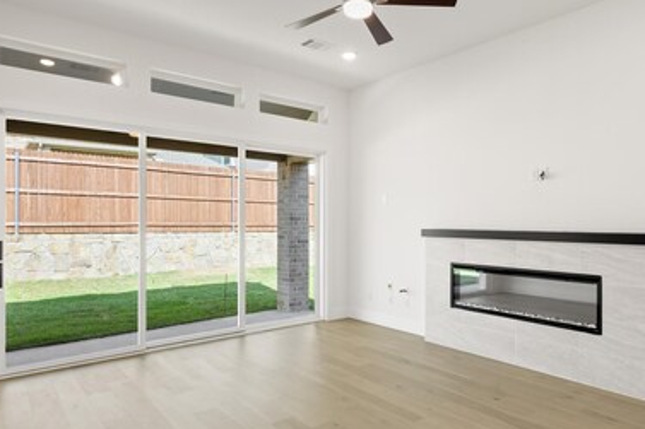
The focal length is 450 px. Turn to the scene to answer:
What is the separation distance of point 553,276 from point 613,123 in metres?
1.36

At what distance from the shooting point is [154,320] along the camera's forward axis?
551 centimetres

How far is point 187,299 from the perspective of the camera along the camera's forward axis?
18.4ft

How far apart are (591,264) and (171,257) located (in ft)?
13.2

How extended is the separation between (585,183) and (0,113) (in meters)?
4.99

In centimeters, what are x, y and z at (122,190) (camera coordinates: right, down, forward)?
(-197, -23, 464)

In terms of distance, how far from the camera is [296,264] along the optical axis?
6.00 meters

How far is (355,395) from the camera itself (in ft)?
10.9

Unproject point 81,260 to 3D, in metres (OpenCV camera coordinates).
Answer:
(-2.31, 0.46, 4.51)

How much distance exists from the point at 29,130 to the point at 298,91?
288 centimetres

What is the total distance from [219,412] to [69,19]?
3.70m

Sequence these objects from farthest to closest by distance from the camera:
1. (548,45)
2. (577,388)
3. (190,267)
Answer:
1. (190,267)
2. (548,45)
3. (577,388)

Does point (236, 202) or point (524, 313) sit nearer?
point (524, 313)

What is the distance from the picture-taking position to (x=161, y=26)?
173 inches

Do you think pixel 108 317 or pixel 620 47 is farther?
pixel 108 317

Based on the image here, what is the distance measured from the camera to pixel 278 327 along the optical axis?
17.9ft

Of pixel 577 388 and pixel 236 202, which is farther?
pixel 236 202

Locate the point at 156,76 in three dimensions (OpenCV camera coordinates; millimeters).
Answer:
(-1683, -1419, 4809)

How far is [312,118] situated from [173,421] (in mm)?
4162

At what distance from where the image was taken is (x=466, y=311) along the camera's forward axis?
14.5 feet

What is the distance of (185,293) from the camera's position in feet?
17.3

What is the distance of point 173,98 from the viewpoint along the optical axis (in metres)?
4.81

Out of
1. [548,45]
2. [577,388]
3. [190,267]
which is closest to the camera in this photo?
[577,388]
